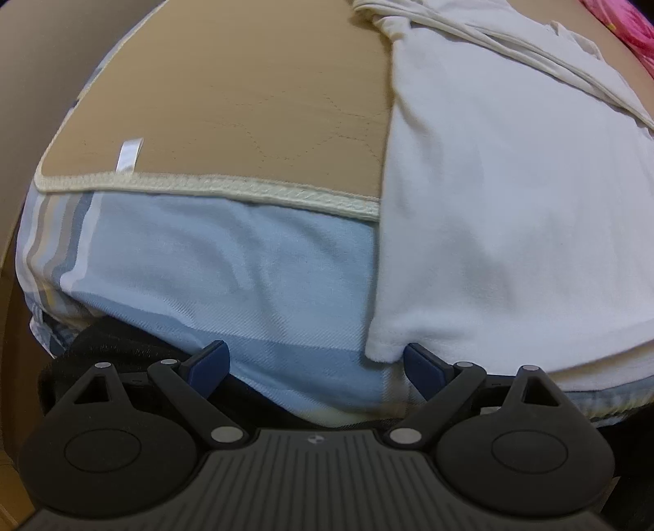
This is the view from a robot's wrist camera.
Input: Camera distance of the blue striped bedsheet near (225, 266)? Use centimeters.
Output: 17.5 centimeters.
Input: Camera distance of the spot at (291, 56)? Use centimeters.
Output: 22.1 centimeters.
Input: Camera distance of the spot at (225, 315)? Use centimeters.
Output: 16.8 centimeters.
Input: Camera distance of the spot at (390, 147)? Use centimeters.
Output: 18.1 centimeters.
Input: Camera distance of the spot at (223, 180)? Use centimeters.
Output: 18.7 centimeters.
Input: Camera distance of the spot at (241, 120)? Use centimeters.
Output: 20.1 centimeters.
